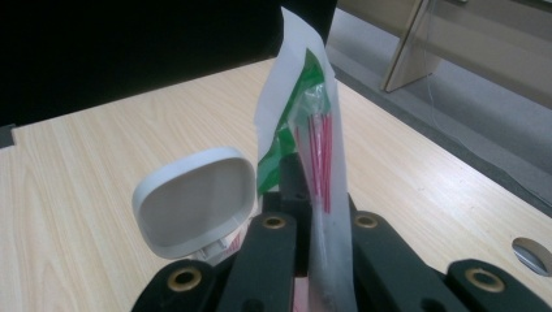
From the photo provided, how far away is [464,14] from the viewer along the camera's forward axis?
1299 mm

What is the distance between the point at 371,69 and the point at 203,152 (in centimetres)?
204.3

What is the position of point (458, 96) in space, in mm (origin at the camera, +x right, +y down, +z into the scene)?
(1200, -388, 1839)

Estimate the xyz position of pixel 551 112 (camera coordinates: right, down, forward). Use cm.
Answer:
(176.9, -28.0, 180.6)

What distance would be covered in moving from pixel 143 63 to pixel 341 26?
2235 millimetres

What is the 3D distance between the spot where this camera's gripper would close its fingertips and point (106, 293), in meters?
0.257

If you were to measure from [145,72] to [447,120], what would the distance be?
1640 mm

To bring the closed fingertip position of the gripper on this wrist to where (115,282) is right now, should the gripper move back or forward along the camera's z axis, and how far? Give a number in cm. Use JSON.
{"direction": "forward", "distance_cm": 15.8}

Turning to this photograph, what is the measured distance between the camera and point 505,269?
0.321 meters

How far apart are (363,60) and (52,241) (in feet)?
6.952

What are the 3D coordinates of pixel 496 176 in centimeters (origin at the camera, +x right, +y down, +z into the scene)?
(107.4, 9.8, 136.3)

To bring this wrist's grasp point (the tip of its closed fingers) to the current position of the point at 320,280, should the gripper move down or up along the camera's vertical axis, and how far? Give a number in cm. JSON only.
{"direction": "down", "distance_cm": 2.4}

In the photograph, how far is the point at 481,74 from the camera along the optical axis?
53.54 inches

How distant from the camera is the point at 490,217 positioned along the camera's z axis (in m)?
0.371

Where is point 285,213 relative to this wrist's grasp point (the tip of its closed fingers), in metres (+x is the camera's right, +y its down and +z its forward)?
(-0.006, 0.009, -0.038)

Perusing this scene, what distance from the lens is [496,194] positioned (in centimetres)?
40.1

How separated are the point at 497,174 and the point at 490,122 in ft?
1.489

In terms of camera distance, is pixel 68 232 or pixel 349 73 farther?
pixel 349 73

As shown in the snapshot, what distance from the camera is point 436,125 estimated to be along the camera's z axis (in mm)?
1601

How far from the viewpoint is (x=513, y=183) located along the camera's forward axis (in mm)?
1335

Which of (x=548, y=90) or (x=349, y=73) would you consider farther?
(x=349, y=73)

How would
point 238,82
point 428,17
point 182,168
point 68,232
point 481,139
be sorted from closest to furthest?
point 182,168 → point 68,232 → point 238,82 → point 428,17 → point 481,139

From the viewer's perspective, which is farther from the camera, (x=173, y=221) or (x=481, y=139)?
(x=481, y=139)

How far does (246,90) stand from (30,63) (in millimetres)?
390

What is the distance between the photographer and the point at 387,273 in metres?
0.054

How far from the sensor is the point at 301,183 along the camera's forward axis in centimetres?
8.6

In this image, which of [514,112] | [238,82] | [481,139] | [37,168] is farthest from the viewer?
[514,112]
